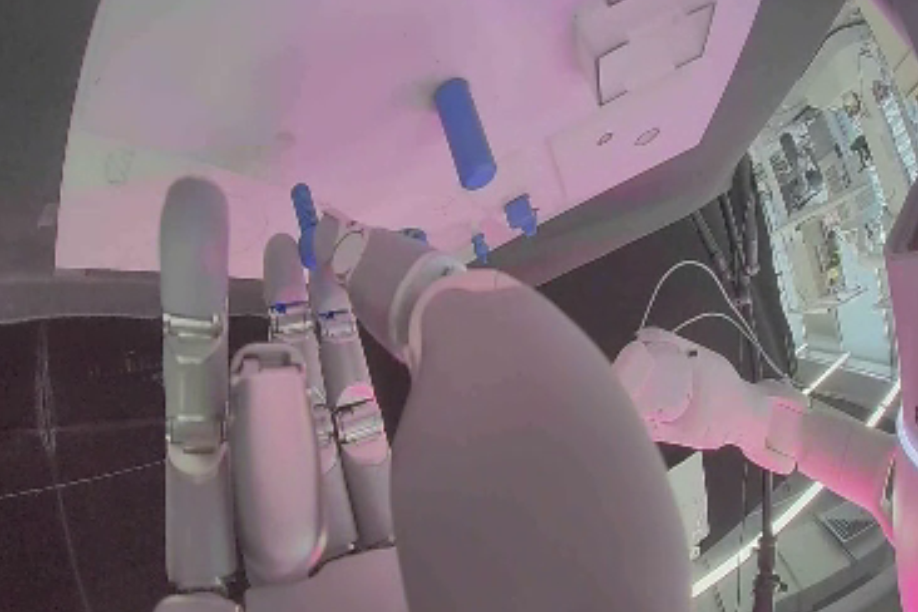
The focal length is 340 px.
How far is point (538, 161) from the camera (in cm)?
23.5
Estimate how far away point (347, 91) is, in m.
0.13
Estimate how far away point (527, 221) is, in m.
0.28
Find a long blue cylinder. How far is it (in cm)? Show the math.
Pixel: (475, 164)
Endpoints: (447, 80), (482, 187)
Size in the image = sqrt((482 - 447)^2 + (187 - 80)^2) = 113 px
True size: about 4.5 cm
Depth = focal length * true size / size in the image = 340 * 4.5 / 113 = 13.5 cm
